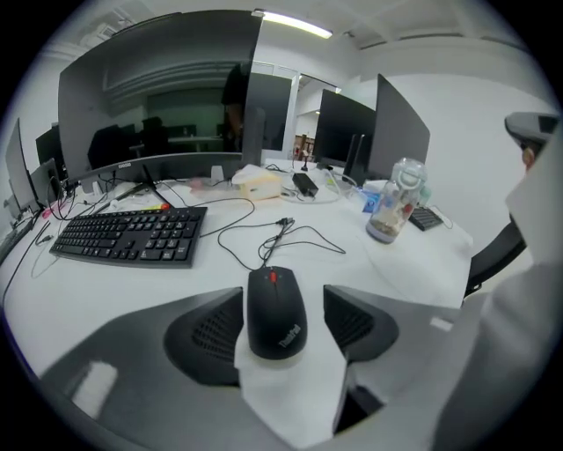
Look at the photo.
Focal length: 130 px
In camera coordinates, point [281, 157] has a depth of 2599 millimetres.
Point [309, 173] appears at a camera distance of 584 millimetres.
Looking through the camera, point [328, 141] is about 612 millimetres away.
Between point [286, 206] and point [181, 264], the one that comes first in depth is point [181, 264].
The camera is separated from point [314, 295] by 150 millimetres.
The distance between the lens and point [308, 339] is 107 millimetres.
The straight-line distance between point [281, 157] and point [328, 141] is 2227 millimetres.
